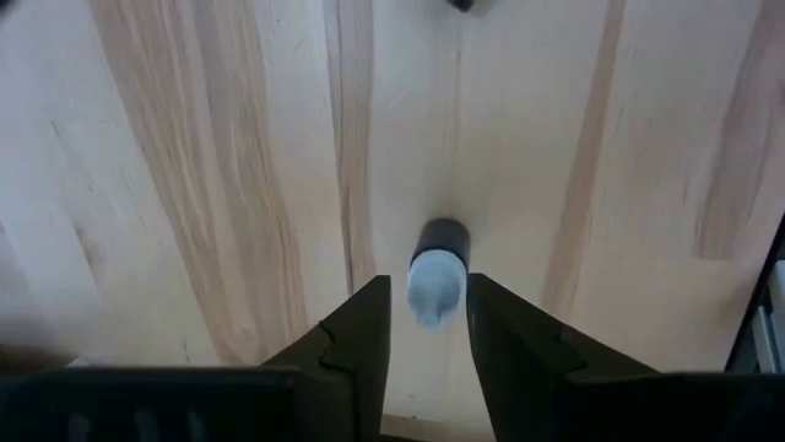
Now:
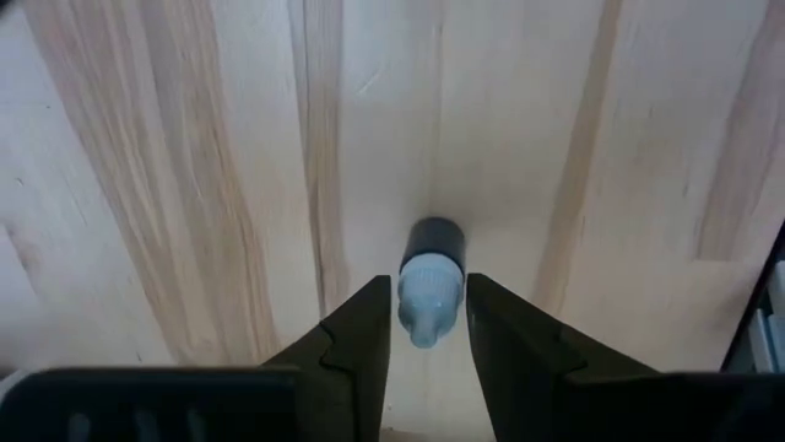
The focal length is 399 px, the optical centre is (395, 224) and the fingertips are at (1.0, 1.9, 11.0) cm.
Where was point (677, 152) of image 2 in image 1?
[676, 159]
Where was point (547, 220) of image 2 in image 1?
[555, 220]
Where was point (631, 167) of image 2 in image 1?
[633, 173]
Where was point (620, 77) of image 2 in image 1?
[622, 89]
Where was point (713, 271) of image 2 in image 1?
[713, 270]
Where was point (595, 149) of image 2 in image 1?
[600, 155]
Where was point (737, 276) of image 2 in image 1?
[737, 275]
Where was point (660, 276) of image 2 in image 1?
[663, 275]
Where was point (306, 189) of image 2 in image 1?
[338, 192]
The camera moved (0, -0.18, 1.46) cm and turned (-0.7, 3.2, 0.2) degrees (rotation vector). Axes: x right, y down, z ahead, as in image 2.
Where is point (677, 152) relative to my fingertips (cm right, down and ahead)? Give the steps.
Match in image 1: (676, 159)
Lens distortion: small
Corrected for the turn = (676, 159) rotated by (0.7, -3.2, -0.2) degrees = (644, 156)
Parallax in x = 644 - 677 = -33 px
Pixels from centre = 644 - 395 = 249 px
Depth = (focal length × move right - pixels from centre × move ahead) / parallax = (399 × 0 - 249 × 1.46) / (-33) = (0 - 363.54) / (-33) = -363.54 / (-33) = 11.0 cm
Right of the camera = (x - centre x) × depth / focal length = (677 - 395) × 11.0 / 399 = 7.8 cm
Down from the camera = (y - centre y) × depth / focal length = (152 - 224) × 11.0 / 399 = -2.0 cm
From the fingertips = (right, down, depth) - fingertips = (7.8, -2.0, 11.0) - (1.0, 1.9, 11.0) = (6.8, -3.9, 0.0) cm
Is that point where the fingertips would close? no
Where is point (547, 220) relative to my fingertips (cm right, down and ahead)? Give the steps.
Match in image 1: (555, 220)
Lens distortion: small
Corrected for the turn = (555, 220) rotated by (0.7, -3.2, -0.2) degrees = (530, 215)
Parallax in x = 530 - 547 = -17 px
Pixels from centre = 530 - 395 = 135 px
Depth = (focal length × move right - pixels from centre × move ahead) / parallax = (399 × 0 - 135 × 1.46) / (-17) = (0 - 197.1) / (-17) = -197.1 / (-17) = 11.6 cm
Right of the camera = (x - centre x) × depth / focal length = (547 - 395) × 11.6 / 399 = 4.4 cm
Down from the camera = (y - centre y) × depth / focal length = (220 - 224) × 11.6 / 399 = -0.1 cm
From the fingertips = (right, down, depth) - fingertips = (4.4, -0.1, 11.6) - (1.0, 1.9, 11.0) = (3.4, -2.0, 0.6) cm
Is that point where the fingertips would close? maybe
